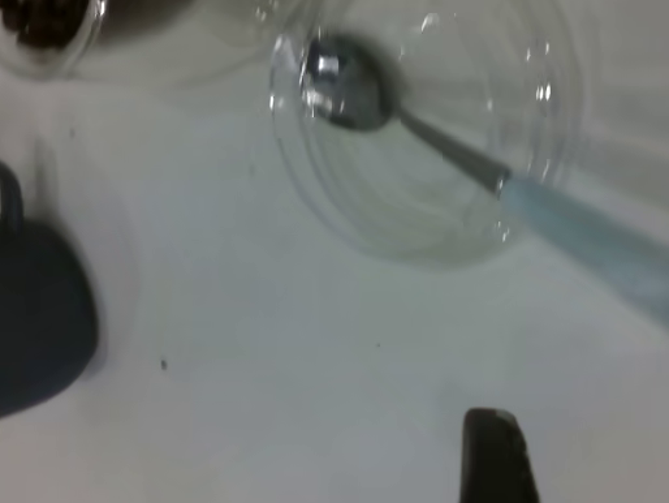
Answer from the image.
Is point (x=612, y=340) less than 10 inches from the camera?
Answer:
Yep
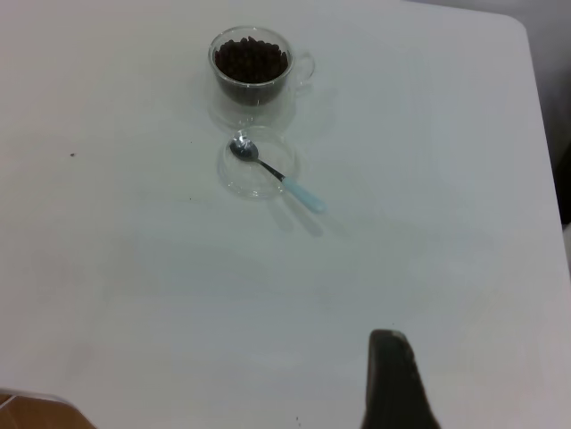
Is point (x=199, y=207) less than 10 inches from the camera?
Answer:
Nope
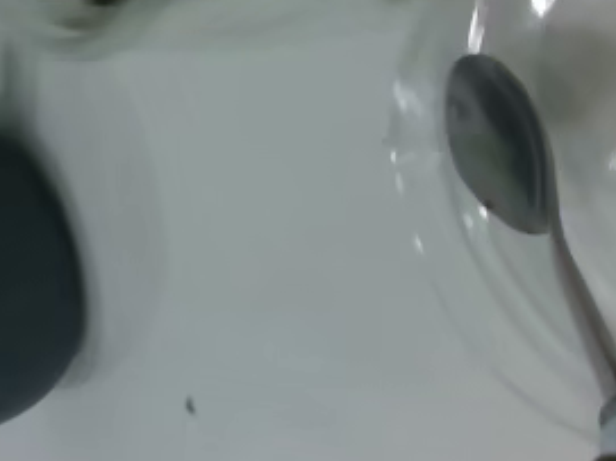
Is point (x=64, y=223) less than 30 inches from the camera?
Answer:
Yep
